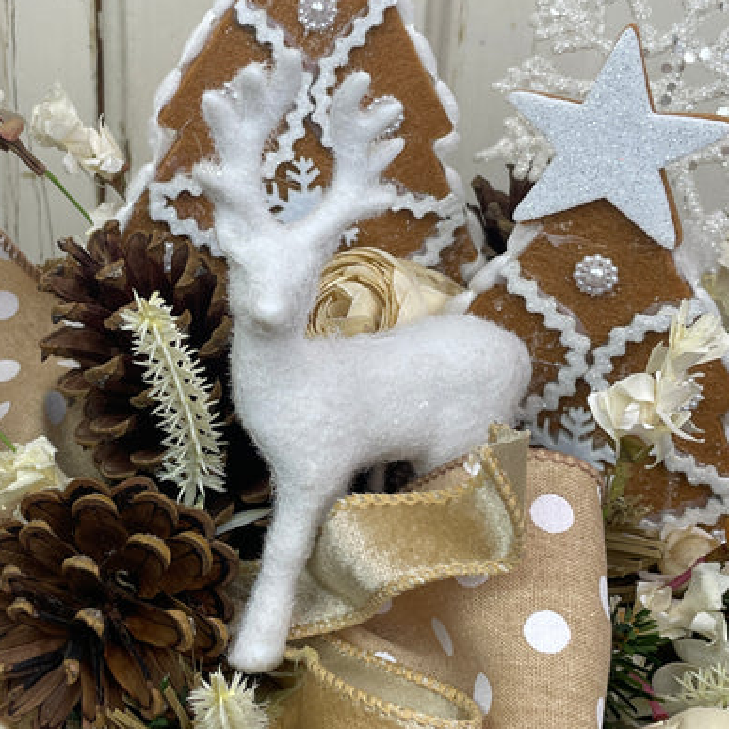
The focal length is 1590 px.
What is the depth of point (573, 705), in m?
0.452
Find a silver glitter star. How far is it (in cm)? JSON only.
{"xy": [613, 145], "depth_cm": 49.8}
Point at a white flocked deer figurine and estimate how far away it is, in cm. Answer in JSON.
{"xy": [330, 373], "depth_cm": 45.7}
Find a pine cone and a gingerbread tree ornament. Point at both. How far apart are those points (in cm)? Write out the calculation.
Pine cone: pixel (113, 362), depth ≈ 49.5 cm
Gingerbread tree ornament: pixel (330, 36), depth ≈ 54.1 cm
Difference in the image plane ≈ 13.1 cm
Depth difference = 54.1 − 49.5 = 4.6 cm
Total distance = √(difference in the image plane² + depth difference²) = √(13.1² + 4.6²) = 13.9 cm
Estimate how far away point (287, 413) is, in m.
0.451
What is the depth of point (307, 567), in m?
0.481
